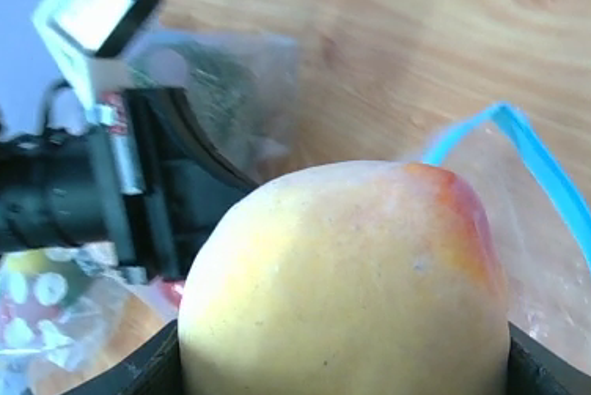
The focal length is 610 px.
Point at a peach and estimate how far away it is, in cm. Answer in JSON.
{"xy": [327, 307], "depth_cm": 10.9}
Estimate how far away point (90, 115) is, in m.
0.293
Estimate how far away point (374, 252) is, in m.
0.109
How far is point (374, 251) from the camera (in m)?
0.109
